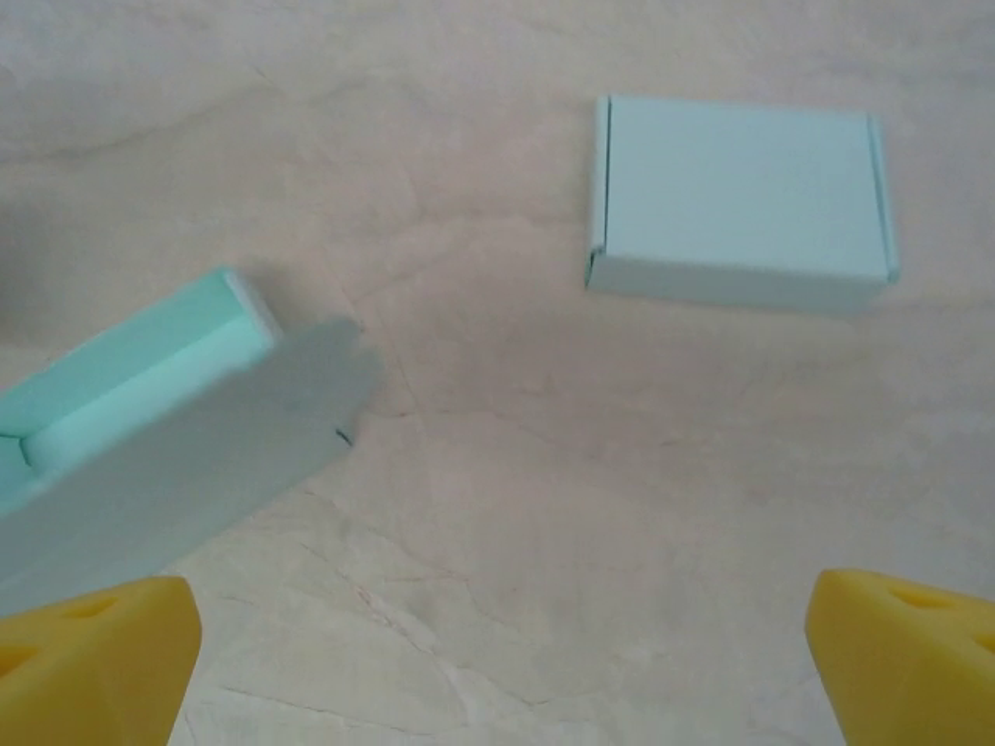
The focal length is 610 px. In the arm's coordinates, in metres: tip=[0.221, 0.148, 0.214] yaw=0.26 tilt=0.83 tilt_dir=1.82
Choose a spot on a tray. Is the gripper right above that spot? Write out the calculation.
Tray: at (131, 381)
Spot straight below the gripper: (497, 609)
Offset right in the picture ≈ -0.197 m
Offset up in the picture ≈ 0.116 m
Picture right, in the arm's axes = (cos(yaw), sin(yaw)) = (cos(0.26), sin(0.26)) = (0.966, 0.257)
Picture up, in the arm's axes = (-sin(yaw), cos(yaw)) = (-0.257, 0.966)
Move = offset right · picture right + offset up · picture up = -0.197 · (0.966, 0.257) + 0.116 · (-0.257, 0.966) = (-0.220, 0.061) m
Goal = tip + move = (0.221, 0.148) + (-0.220, 0.061) = (0.001, 0.209) m
Length of the move = √((-0.220)² + 0.061²) = 0.228 m
Lined up (within 0.02 m)? 0.228 ≥ 0.02, so no
